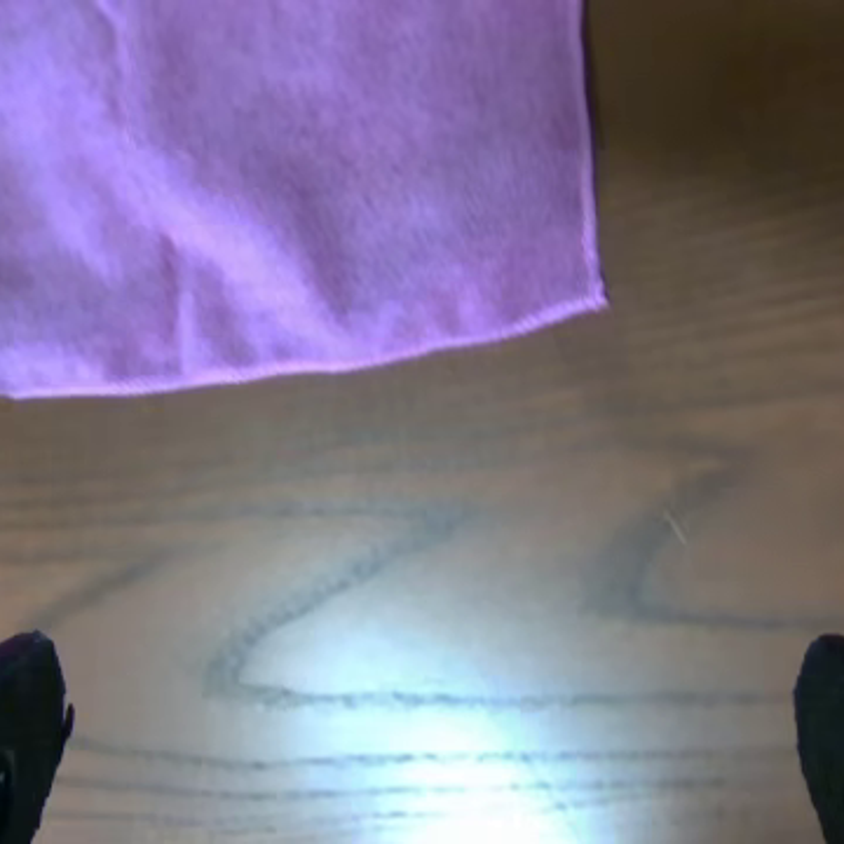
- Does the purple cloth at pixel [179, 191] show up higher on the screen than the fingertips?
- yes
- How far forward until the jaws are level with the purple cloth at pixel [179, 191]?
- 18.6cm
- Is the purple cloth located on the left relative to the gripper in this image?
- yes
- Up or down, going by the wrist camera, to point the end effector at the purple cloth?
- up
